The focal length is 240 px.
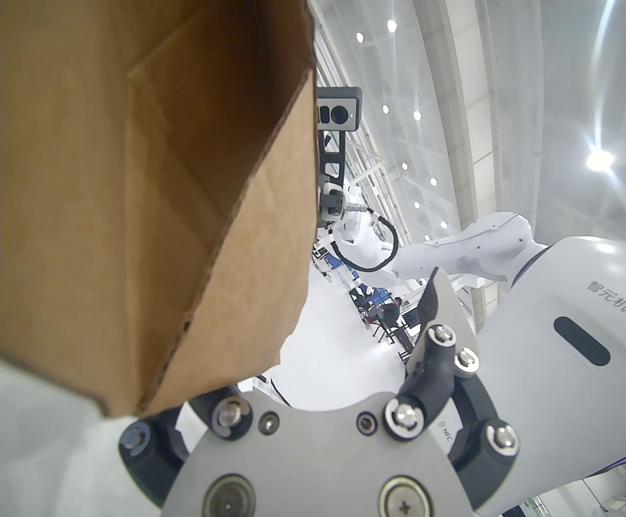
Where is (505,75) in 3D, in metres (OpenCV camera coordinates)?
(2.937, -2.901, 3.392)

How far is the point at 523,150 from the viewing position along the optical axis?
3893 millimetres

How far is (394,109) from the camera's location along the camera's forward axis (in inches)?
205.95

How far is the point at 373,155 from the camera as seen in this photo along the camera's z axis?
19.929ft

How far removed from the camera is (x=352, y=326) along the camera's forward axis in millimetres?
4090

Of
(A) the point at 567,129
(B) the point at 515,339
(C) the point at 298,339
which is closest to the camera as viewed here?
(B) the point at 515,339

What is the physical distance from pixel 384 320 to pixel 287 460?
568.1 cm

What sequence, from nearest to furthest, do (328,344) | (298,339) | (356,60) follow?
(298,339)
(328,344)
(356,60)

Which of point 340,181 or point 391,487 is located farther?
point 340,181

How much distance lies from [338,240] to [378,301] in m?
5.431

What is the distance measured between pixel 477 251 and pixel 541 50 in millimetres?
4566

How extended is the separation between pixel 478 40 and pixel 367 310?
519.9 cm

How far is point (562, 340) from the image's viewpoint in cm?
27.1

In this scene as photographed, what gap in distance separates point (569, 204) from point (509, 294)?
17.556 feet

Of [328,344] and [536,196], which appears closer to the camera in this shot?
[328,344]

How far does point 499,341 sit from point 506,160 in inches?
216.57

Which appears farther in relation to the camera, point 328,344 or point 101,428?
point 328,344

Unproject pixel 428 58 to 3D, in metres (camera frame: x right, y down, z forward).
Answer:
(1.963, -3.613, 4.008)

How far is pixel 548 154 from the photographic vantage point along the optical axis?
3.566 m

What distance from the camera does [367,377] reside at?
3168mm

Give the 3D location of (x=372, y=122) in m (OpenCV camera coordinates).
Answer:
(1.301, -3.342, 5.649)

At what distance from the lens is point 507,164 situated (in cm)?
432.2

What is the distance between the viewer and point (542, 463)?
0.261 meters
